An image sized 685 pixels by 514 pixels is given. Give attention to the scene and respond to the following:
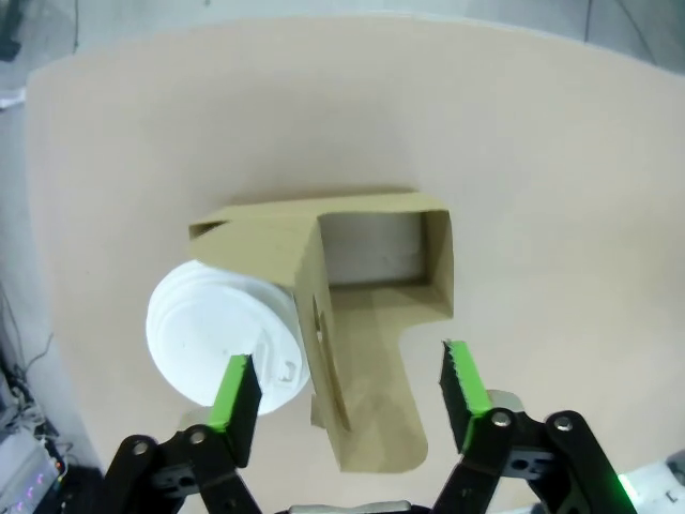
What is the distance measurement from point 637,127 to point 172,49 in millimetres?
495

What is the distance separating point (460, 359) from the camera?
12.6cm

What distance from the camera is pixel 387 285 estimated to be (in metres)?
0.37

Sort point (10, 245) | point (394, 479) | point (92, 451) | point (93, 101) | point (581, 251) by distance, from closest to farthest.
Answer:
point (93, 101) < point (581, 251) < point (394, 479) < point (10, 245) < point (92, 451)

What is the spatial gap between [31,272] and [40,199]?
4.425 ft

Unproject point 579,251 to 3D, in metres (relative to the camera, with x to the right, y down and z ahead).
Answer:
(0.255, -0.012, 0.364)

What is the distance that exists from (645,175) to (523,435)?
0.42 metres

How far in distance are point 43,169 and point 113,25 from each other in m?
1.24

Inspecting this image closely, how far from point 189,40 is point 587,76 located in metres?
0.40

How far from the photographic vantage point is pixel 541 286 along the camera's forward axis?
0.37 meters

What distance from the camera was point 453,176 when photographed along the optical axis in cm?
34.1

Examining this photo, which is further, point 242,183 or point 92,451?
point 92,451

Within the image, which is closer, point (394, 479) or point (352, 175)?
point (352, 175)

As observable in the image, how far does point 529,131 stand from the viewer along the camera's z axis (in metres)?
0.33

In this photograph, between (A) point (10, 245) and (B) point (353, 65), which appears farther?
(A) point (10, 245)

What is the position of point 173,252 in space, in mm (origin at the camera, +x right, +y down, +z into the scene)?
(-162, -10, 350)

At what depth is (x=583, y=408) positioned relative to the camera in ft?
1.38

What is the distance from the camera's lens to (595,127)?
1.082ft

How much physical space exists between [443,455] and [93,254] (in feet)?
1.51

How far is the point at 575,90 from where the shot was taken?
319mm

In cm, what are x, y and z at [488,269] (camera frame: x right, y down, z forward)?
(14.5, 0.7, 36.5)

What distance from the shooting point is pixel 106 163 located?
32.5 centimetres

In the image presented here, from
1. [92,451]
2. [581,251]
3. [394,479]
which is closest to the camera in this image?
[581,251]
